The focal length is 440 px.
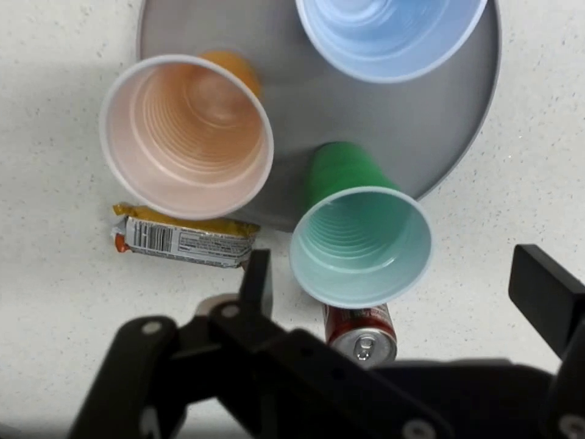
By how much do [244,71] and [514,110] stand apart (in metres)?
0.22

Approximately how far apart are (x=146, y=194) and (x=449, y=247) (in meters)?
0.29

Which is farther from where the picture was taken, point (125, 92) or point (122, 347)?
point (125, 92)

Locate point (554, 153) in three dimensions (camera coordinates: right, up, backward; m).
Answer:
(0.228, 0.057, -0.379)

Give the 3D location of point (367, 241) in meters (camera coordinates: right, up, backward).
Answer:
(0.058, -0.017, -0.344)

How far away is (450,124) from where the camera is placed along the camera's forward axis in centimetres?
35.6

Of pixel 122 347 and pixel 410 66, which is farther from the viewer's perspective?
pixel 410 66

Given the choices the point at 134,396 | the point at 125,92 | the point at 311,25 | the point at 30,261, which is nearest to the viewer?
the point at 134,396

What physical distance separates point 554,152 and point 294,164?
22.6 cm

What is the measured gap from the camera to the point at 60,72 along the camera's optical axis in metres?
0.34

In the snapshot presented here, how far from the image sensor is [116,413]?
0.266 feet

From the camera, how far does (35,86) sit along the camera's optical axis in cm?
34.5

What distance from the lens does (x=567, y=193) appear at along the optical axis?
0.40 m

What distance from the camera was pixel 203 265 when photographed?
43.4 cm

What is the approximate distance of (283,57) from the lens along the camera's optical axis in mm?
332

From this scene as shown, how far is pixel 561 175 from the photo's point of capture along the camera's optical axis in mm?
389

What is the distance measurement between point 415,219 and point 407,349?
10.36 inches

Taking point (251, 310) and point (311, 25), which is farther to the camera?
point (311, 25)

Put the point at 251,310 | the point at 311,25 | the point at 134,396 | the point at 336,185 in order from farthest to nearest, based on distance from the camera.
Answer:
1. the point at 336,185
2. the point at 311,25
3. the point at 251,310
4. the point at 134,396

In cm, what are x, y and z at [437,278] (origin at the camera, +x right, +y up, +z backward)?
(14.7, -6.0, -44.6)

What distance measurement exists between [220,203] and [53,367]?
0.36 metres

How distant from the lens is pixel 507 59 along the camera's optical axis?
1.107 ft

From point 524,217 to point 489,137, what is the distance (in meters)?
0.10
